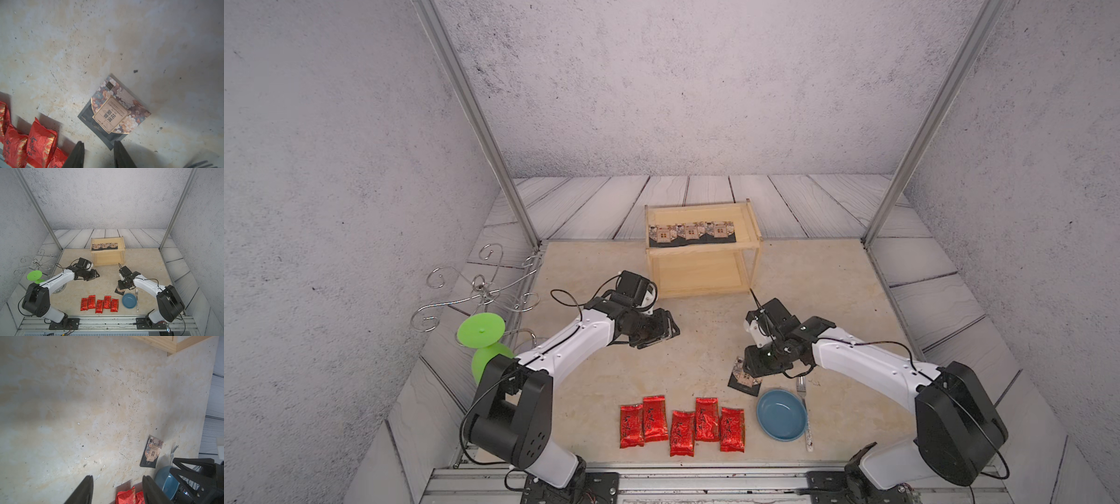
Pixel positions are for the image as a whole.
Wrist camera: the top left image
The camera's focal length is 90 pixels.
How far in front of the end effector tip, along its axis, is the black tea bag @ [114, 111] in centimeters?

about 5.6 cm

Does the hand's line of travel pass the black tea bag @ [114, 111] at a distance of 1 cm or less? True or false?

false

